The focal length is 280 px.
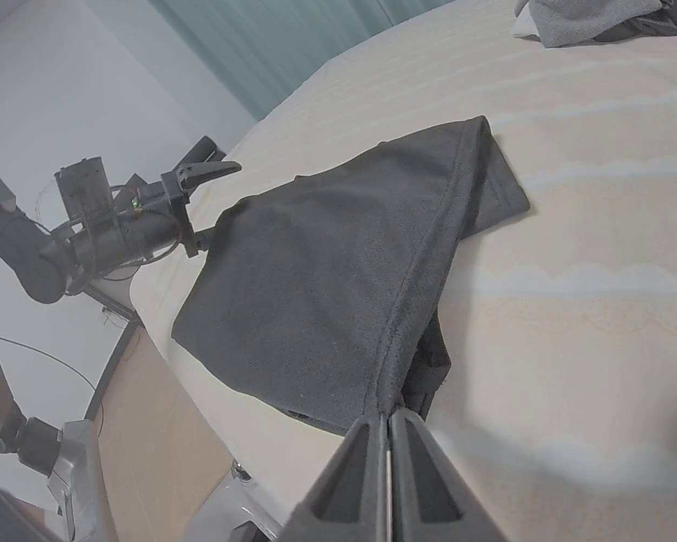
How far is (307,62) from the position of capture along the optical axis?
1.663 m

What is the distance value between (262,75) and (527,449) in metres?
2.503

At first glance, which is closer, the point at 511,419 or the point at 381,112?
the point at 511,419

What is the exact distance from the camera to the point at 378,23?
122.1 cm

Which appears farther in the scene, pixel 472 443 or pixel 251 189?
pixel 251 189

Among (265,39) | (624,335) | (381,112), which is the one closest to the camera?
(624,335)

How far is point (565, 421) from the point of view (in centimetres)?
7.4

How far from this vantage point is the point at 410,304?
12.7 centimetres

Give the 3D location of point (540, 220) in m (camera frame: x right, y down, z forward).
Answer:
(0.106, -0.027, 0.124)

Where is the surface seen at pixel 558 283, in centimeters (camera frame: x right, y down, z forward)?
(9.7, 0.6, 10.3)

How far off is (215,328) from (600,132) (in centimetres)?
31.7

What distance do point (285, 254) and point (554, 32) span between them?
1.173 ft

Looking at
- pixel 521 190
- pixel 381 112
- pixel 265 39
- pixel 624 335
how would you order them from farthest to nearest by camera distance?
pixel 265 39
pixel 381 112
pixel 521 190
pixel 624 335

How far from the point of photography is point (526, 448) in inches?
3.07

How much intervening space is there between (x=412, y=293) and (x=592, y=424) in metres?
0.093

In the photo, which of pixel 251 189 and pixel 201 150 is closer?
pixel 251 189

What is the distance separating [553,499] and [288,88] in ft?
7.928

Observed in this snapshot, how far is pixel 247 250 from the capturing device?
0.264 m

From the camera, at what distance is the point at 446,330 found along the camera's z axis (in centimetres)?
12.7

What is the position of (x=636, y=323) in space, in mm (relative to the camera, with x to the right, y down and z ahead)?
(114, 21, 71)

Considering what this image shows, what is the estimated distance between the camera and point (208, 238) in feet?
1.133

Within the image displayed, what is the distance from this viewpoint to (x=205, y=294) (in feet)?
0.907

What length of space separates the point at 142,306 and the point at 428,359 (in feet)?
2.101
